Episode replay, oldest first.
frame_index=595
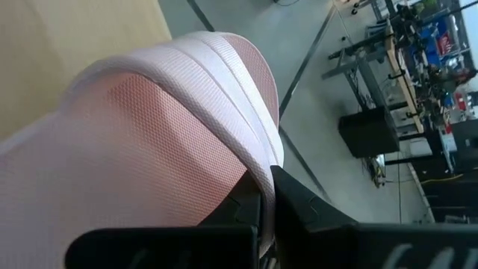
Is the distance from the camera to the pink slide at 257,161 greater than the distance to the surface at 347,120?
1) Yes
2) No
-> 2
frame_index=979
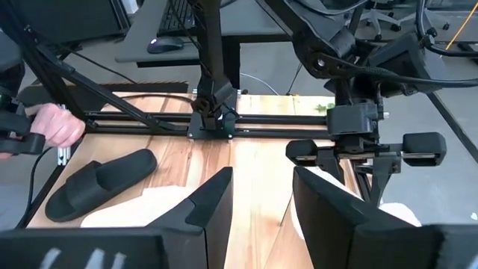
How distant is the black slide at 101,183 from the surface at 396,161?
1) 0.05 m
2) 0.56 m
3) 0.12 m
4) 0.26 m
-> 2
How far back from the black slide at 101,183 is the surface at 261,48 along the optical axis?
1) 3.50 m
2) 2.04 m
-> 2
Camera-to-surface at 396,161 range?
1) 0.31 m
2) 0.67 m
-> 1
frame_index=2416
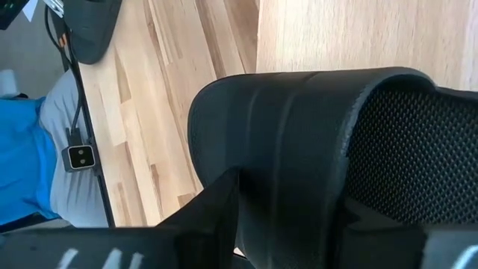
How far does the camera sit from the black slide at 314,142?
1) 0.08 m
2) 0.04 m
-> 1
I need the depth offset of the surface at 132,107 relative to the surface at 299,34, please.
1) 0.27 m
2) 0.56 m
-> 1
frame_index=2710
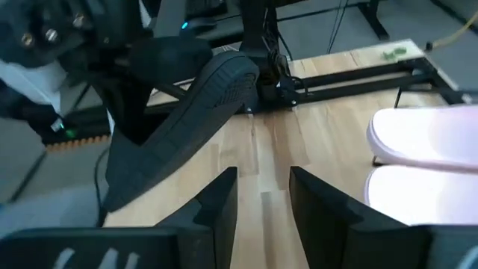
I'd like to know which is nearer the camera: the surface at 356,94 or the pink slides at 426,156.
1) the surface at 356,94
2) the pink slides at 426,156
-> 2
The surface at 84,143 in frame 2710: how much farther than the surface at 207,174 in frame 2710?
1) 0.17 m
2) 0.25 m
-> 1
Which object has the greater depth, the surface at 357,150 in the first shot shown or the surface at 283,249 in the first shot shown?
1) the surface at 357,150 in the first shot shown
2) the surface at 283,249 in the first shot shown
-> 1
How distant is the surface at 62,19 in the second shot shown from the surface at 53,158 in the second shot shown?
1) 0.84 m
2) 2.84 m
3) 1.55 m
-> 2
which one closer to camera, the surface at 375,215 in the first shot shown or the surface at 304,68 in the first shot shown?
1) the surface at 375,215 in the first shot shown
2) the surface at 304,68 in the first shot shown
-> 2
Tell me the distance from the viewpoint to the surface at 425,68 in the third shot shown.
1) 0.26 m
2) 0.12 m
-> 2
